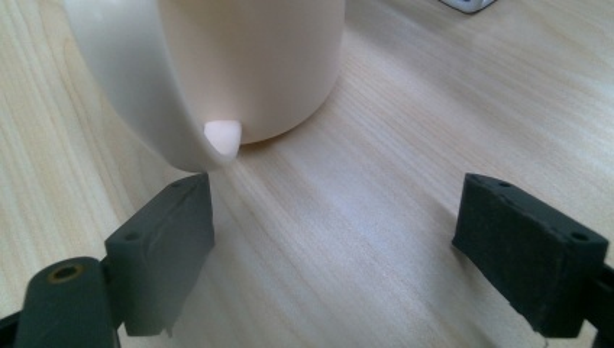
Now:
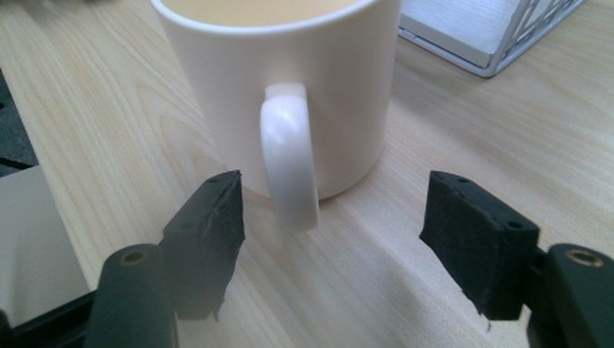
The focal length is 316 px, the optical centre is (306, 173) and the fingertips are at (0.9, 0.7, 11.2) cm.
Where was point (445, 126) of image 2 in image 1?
[416, 65]
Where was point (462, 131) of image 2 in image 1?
[436, 71]
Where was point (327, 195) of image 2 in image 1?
[261, 138]
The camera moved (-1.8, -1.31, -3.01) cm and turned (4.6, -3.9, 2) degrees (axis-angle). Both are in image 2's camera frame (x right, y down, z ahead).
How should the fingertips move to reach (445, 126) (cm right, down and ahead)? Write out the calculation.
Same point in image 1: (416, 65)
Lens distortion: small
With the camera's turn undone = (416, 65) rotated by (-4.6, 3.9, -2) degrees = (434, 86)
Shift in y = 86 - 126 = -40 px
Pixels from centre = 86 - 173 = -87 px
Depth = (focal length * move down - pixels from centre * move ahead) / shift = (316 * (-1.31) - (-87) * (-3.01)) / (-40) = (-413.96 - 261.87) / (-40) = -675.83 / (-40) = 16.9 cm
Right of the camera = (x - centre x) * depth / focal length = (445 - 306) * 16.9 / 316 = 7.4 cm
Down from the camera = (y - centre y) * depth / focal length = (126 - 173) * 16.9 / 316 = -2.5 cm
From the fingertips = (right, down, depth) - fingertips = (7.4, -2.5, 16.9) - (0.9, 0.7, 11.2) = (6.5, -3.2, 5.7) cm
Between the fingers? no
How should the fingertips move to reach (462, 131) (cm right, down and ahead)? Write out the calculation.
Same point in image 1: (436, 71)
Lens distortion: small
With the camera's turn undone = (436, 71) rotated by (-4.6, 3.9, -2) degrees = (455, 91)
Shift in y = 91 - 131 = -40 px
Pixels from centre = 91 - 173 = -82 px
Depth = (focal length * move down - pixels from centre * move ahead) / shift = (316 * (-1.31) - (-82) * (-3.01)) / (-40) = (-413.96 - 246.82) / (-40) = -660.78 / (-40) = 16.5 cm
Right of the camera = (x - centre x) * depth / focal length = (462 - 306) * 16.5 / 316 = 8.1 cm
Down from the camera = (y - centre y) * depth / focal length = (131 - 173) * 16.5 / 316 = -2.2 cm
From the fingertips = (right, down, depth) - fingertips = (8.1, -2.2, 16.5) - (0.9, 0.7, 11.2) = (7.2, -2.9, 5.3) cm
Between the fingers? no
